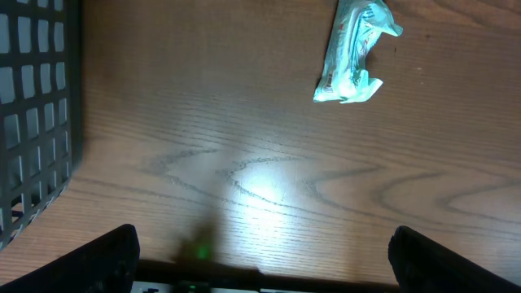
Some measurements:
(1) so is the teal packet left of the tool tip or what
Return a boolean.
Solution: false
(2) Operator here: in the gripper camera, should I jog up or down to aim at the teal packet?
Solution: up
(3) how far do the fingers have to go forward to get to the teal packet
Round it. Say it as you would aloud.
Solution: eight inches
